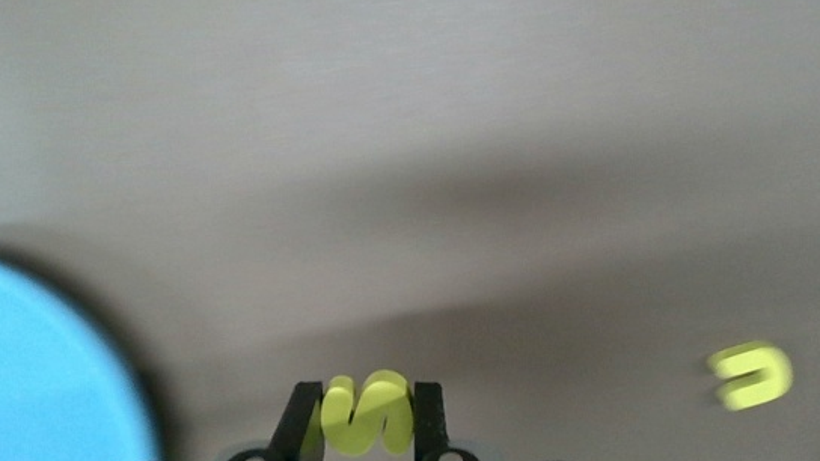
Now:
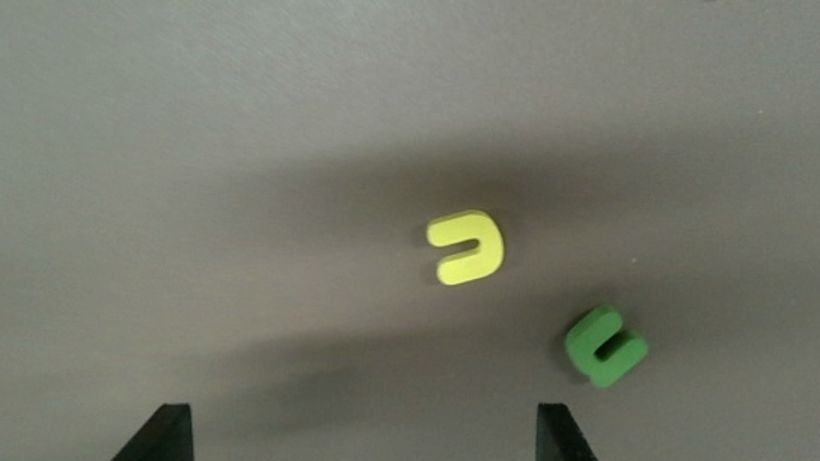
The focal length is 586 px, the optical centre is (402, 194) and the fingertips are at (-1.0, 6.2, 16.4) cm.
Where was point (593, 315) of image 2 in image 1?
out of view
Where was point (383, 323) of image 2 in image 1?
[671, 441]
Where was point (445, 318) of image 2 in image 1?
[729, 435]
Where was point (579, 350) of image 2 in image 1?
out of view
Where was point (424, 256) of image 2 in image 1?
[709, 384]
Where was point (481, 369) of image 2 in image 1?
out of view
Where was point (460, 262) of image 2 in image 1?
[744, 390]
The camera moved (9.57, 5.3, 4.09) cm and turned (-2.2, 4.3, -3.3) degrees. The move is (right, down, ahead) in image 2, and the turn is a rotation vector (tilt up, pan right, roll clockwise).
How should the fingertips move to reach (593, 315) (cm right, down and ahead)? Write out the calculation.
Same point in image 1: out of view, so can't triangulate
Estimated depth ≈ 21.1 cm
Right of the camera = (x - centre x) * depth / focal length = (593 - 402) * 21.1 / 586 = 6.9 cm
Down from the camera = (y - centre y) * depth / focal length = (315 - 194) * 21.1 / 586 = 4.4 cm
Offset = (right, down, depth) - fingertips = (6.9, 4.4, 21.1) - (-1.0, 6.2, 16.4) = (7.9, -1.8, 4.7) cm
Is that point where the fingertips would close? no
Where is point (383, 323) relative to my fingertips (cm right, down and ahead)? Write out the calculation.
Same point in image 1: (671, 441)
Lens distortion: small
Without the rotation = (671, 441) rotated by (2.2, -4.3, 3.3) degrees = (603, 421)
Disparity in x = 603 - 383 = 220 px
Pixels from centre = 603 - 402 = 201 px
Depth = (focal length * move right - pixels from centre * move ahead) / disparity = (586 * 9.57 - 201 * 4.09) / 220 = (5608.02 - 822.09) / 220 = 4785.93 / 220 = 21.8 cm
Right of the camera = (x - centre x) * depth / focal length = (383 - 402) * 21.8 / 586 = -0.7 cm
Down from the camera = (y - centre y) * depth / focal length = (323 - 194) * 21.8 / 586 = 4.8 cm
Offset = (right, down, depth) - fingertips = (-0.7, 4.8, 21.8) - (-1.0, 6.2, 16.4) = (0.3, -1.4, 5.4) cm
Is that point where the fingertips would close? no
